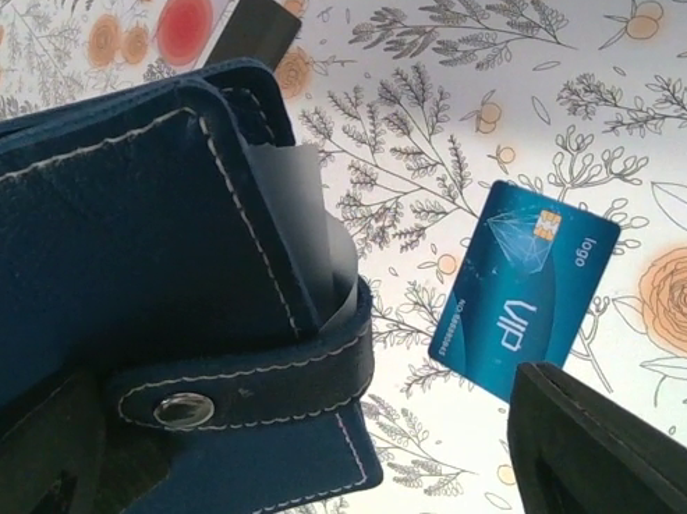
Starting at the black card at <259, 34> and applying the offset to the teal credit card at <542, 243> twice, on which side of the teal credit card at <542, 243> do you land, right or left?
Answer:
right
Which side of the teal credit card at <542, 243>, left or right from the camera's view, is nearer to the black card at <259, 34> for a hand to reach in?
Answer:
left
